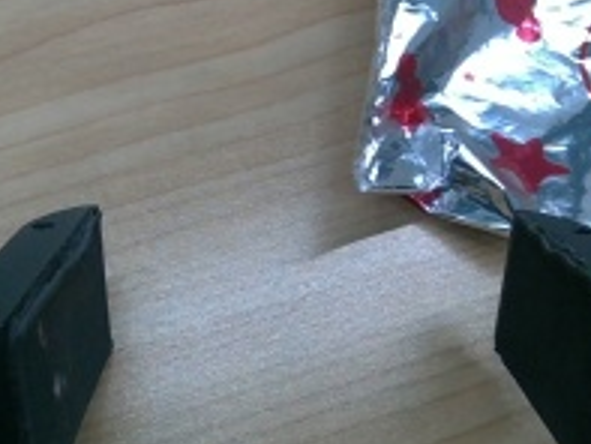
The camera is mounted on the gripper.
the spot at pixel column 205, row 46 distance from lens = 5.4 inches
camera depth of the spot at pixel column 448, row 181 = 4.8 inches
the spot at pixel column 145, row 241 depth value = 4.6 inches
the spot at pixel column 580, row 148 distance to camera = 5.1 inches
camera-to-spot at pixel column 148, row 439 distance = 4.0 inches
the spot at pixel column 538, row 88 depth value = 5.3 inches
